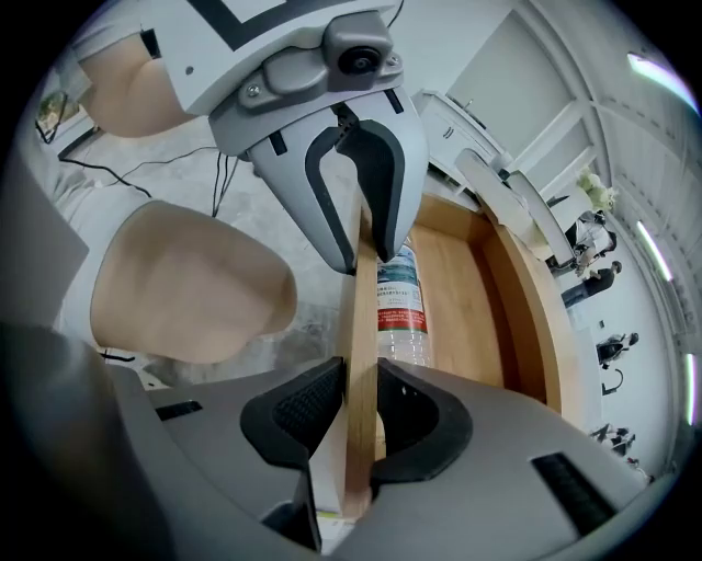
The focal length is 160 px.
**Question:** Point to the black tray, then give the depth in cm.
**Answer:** black tray not found

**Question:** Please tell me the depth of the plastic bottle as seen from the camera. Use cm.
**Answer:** 13.4 centimeters

